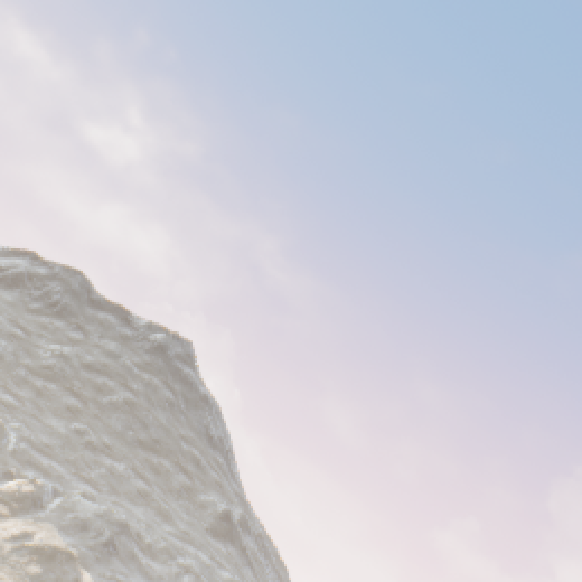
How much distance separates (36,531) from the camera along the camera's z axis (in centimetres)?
5617

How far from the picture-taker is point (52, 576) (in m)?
52.1

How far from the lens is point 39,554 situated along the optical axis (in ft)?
174

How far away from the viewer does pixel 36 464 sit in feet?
223

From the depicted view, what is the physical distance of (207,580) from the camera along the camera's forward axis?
72.2 m

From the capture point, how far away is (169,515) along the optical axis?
3284 inches

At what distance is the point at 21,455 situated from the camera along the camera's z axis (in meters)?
67.1

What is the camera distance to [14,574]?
49375 mm
